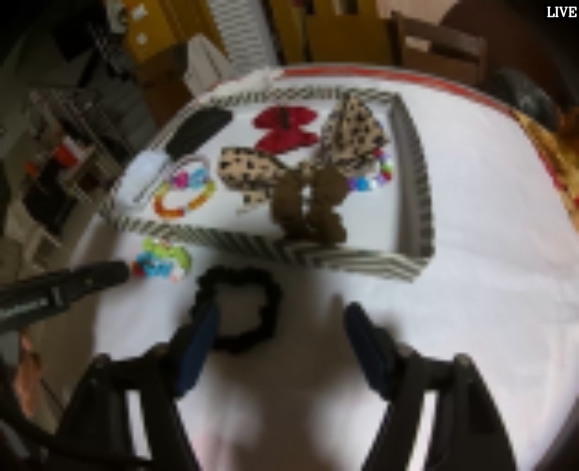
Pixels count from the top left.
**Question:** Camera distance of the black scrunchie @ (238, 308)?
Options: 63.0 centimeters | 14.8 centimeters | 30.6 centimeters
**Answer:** 14.8 centimeters

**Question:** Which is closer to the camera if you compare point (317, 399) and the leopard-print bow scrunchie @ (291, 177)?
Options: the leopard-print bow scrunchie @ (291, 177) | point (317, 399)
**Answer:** point (317, 399)

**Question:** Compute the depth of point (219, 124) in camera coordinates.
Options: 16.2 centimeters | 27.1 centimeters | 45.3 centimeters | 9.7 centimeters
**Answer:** 27.1 centimeters

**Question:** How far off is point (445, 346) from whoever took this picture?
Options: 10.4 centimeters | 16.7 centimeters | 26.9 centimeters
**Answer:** 10.4 centimeters

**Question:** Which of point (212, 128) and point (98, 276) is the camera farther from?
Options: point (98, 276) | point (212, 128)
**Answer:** point (212, 128)

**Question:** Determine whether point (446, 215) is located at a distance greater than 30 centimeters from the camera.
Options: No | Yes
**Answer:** No

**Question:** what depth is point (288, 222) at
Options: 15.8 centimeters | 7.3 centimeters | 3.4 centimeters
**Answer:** 15.8 centimeters

